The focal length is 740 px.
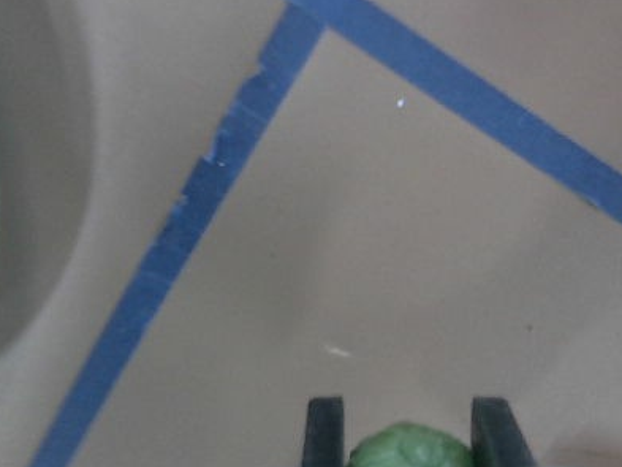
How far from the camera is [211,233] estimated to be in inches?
7.36

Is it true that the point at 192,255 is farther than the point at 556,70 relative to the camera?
Yes

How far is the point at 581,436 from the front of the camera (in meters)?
0.20

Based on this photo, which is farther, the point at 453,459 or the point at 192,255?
the point at 192,255

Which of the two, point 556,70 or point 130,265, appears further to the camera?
point 130,265

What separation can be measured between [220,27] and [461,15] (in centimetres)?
5.4

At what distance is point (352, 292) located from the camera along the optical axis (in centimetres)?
19.0

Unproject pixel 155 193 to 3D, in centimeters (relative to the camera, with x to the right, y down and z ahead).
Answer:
(-3.8, -1.0, 18.4)

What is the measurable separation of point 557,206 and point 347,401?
0.08 meters

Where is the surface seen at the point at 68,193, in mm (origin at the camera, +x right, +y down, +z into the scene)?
(-59, -10, 186)

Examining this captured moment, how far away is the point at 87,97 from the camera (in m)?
0.18

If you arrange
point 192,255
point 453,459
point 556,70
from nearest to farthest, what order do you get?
point 453,459 → point 556,70 → point 192,255

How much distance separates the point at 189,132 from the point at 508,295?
8.9cm

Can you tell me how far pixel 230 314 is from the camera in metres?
0.19

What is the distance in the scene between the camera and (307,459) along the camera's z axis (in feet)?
0.42

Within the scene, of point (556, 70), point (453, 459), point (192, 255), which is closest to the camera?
point (453, 459)

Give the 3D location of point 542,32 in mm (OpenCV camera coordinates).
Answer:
(52, -45, 165)

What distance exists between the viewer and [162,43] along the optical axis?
17.2 cm

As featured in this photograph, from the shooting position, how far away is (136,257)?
19.0 centimetres

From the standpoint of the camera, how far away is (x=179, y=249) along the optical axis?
18.9 centimetres

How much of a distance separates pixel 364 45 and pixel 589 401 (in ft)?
0.37

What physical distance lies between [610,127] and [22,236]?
146 mm

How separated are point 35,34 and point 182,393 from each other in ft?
0.32
